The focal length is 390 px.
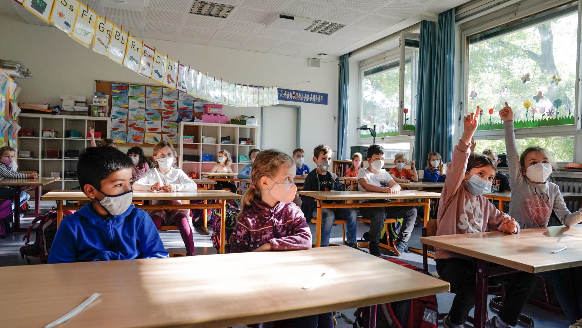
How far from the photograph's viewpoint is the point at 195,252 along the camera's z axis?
11.6 ft

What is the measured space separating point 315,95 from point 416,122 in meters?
2.80

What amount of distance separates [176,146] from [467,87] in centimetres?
528

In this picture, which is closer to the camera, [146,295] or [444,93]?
[146,295]

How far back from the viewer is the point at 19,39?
661cm

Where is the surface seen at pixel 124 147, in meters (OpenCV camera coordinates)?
(-3.13, -0.30, 7.24)

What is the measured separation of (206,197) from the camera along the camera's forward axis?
2.97 metres

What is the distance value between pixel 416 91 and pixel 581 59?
2764 millimetres

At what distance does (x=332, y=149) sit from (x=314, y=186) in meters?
5.01

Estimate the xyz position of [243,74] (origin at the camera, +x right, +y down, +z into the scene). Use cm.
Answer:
(-98, -186, 803)

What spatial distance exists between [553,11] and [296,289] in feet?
17.8

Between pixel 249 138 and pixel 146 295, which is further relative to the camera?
pixel 249 138

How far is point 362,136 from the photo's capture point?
28.6ft

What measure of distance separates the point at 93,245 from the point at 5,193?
420 centimetres

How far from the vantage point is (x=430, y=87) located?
20.3ft

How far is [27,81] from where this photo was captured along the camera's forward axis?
21.8 ft

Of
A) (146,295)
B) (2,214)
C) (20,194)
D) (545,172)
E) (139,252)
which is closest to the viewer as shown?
(146,295)

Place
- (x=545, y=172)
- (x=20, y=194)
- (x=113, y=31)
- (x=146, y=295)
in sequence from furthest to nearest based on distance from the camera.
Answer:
(x=20, y=194) > (x=113, y=31) > (x=545, y=172) > (x=146, y=295)

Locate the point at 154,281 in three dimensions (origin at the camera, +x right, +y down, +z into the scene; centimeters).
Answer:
(-37, 32, 104)

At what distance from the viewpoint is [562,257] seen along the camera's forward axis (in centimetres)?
141

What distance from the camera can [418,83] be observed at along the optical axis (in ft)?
21.3

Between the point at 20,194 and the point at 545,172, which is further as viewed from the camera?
the point at 20,194

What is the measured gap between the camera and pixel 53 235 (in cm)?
300
